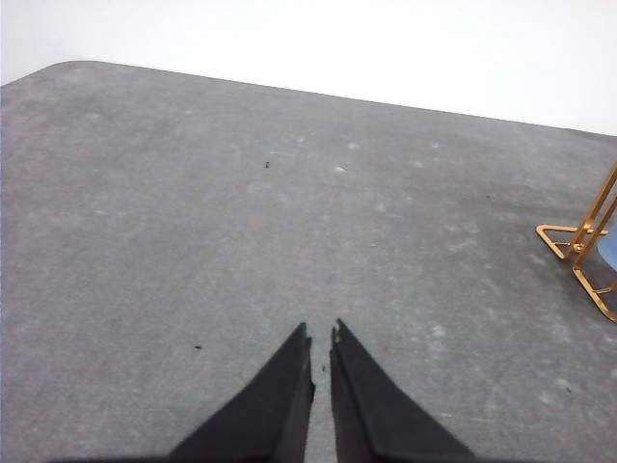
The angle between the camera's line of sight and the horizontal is 34°.
